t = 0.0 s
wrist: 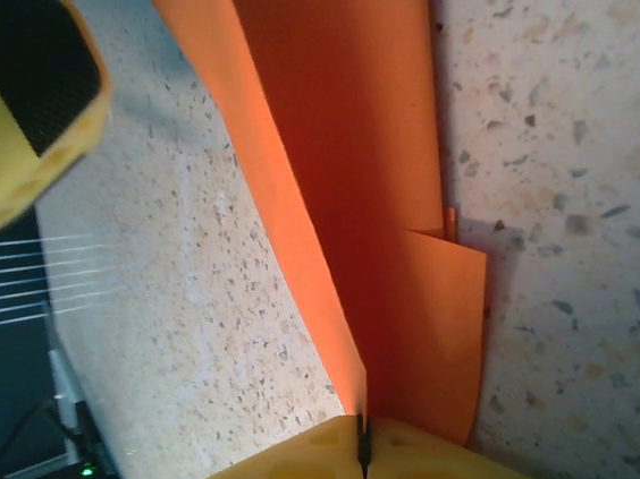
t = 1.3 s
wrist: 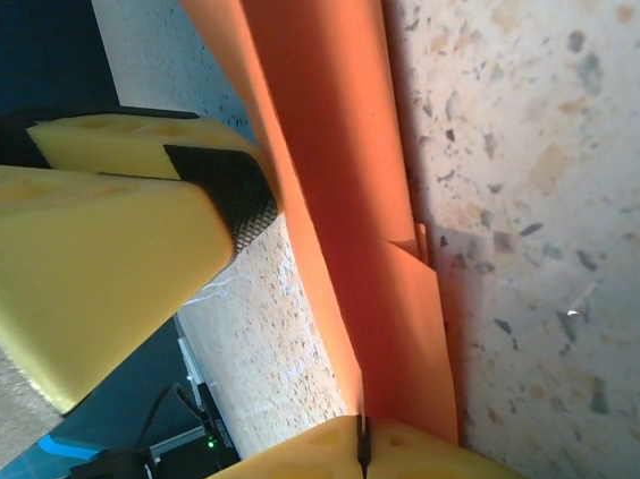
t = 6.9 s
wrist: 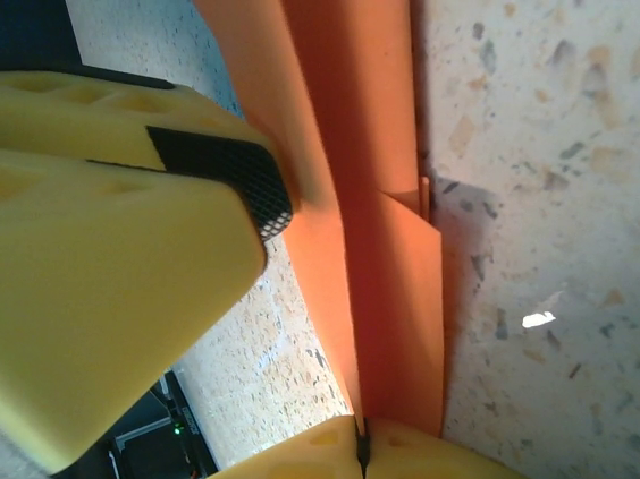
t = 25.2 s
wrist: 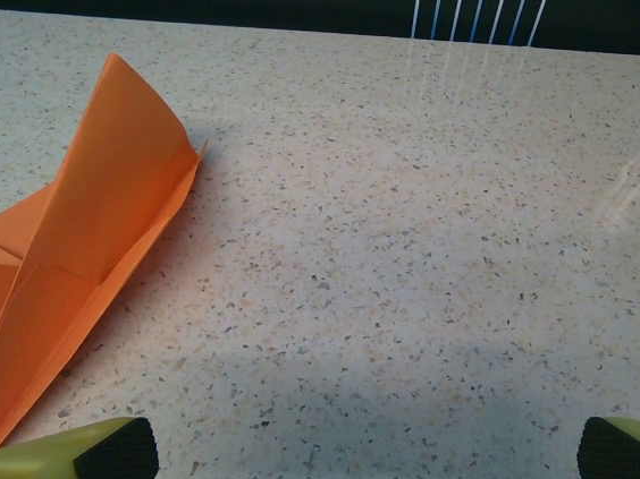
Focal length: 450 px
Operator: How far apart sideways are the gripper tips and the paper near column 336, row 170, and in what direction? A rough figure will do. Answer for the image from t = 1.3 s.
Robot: Left: 5 millimeters
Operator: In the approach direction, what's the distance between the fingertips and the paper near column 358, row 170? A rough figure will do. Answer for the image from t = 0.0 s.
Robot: 11 millimeters
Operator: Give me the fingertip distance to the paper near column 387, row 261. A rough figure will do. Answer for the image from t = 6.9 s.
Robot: 43 millimeters
